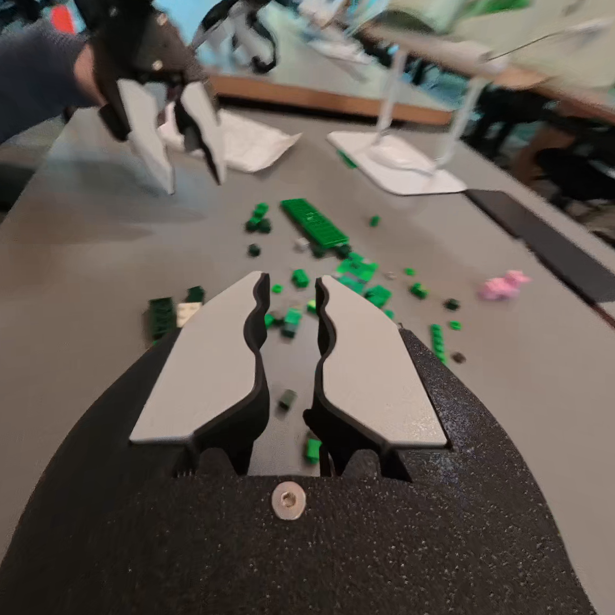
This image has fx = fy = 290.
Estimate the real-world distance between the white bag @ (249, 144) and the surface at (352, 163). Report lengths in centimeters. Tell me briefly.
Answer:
Looks like 16.9 centimetres.
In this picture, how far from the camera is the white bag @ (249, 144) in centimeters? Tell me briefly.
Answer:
About 44.4 centimetres.
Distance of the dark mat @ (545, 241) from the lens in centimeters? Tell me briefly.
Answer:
It's 43.3 centimetres away.
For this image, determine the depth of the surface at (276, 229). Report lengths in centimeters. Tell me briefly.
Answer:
It's roughly 31.9 centimetres from the lens.
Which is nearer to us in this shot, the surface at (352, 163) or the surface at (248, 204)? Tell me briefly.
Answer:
The surface at (248, 204), I think.
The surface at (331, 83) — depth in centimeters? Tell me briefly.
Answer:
63.4 centimetres or so.
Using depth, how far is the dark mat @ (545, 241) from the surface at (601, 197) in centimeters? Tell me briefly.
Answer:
approx 190.3 centimetres
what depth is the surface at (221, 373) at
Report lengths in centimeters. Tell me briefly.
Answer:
Roughly 7.7 centimetres.
